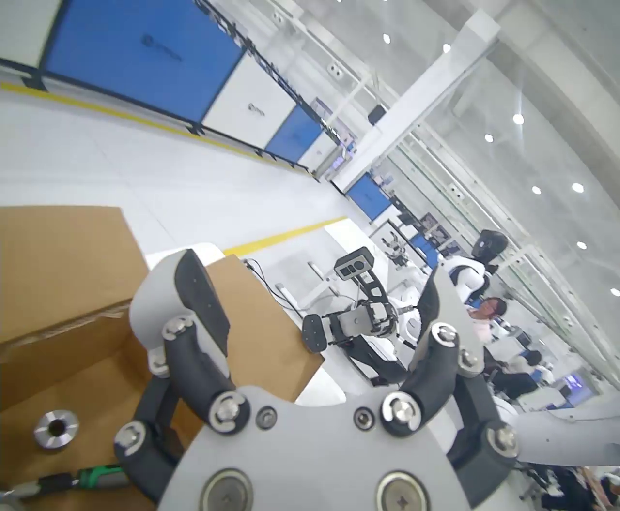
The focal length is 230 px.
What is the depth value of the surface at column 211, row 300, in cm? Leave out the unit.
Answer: 10.2
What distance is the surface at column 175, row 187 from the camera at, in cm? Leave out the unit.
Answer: 173.5
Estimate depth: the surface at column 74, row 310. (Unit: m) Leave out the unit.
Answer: 0.208
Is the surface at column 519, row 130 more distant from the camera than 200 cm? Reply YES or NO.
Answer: YES
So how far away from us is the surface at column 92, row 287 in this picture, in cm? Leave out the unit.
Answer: 22.9
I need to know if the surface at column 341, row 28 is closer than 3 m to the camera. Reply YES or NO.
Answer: NO
